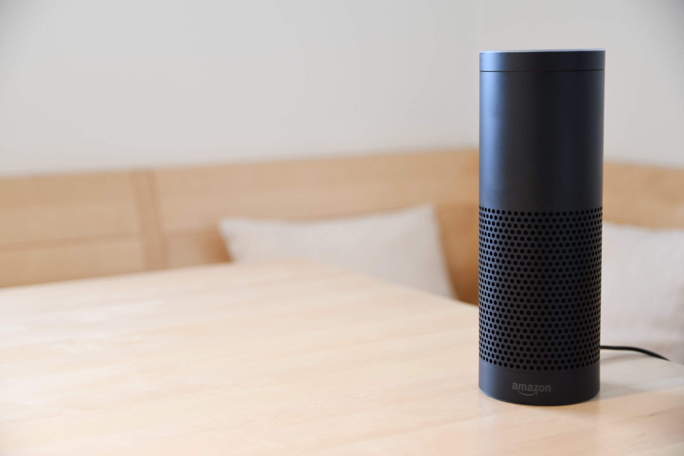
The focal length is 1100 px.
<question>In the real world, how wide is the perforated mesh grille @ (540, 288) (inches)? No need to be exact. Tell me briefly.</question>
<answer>3 inches, roughly.</answer>
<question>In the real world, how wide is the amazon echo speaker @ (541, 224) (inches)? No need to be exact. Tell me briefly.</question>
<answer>3 inches, roughly.</answer>
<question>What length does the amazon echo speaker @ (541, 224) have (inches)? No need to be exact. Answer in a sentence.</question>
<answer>It measures roughly 9 inches.</answer>
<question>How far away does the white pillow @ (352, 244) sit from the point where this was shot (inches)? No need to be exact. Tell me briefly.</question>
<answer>Looks like 74 inches.</answer>
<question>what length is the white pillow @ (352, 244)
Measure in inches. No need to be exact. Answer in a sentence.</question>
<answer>It's about 15 inches long.</answer>
